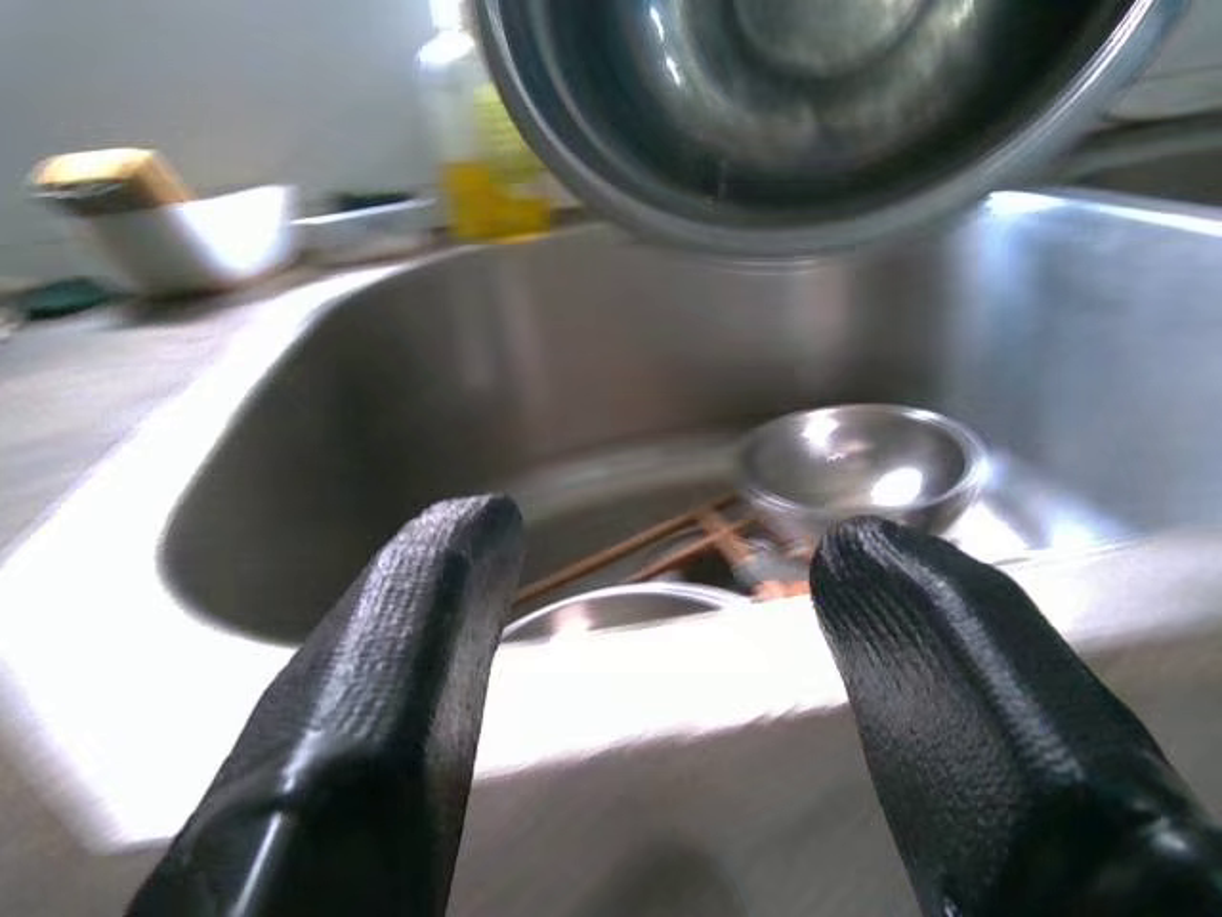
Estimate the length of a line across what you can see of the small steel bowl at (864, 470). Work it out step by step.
Actual size ≈ 14.9 cm
Endpoints: (739, 482), (986, 460)
Size in pixels = √((986 − 739)² + (482 − 460)²) = 248 px
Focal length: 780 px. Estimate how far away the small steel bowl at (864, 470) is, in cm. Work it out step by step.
Distance = focal length × actual size / size in pixels = 780 × 14.9 / 248 = 46.9 cm
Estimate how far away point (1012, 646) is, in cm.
6.7
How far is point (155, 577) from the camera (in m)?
0.188
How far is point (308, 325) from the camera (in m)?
0.406
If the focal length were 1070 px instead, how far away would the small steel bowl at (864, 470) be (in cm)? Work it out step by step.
Distance = focal length × actual size / size in pixels = 1070 × 14.9 / 248 = 64.3 cm
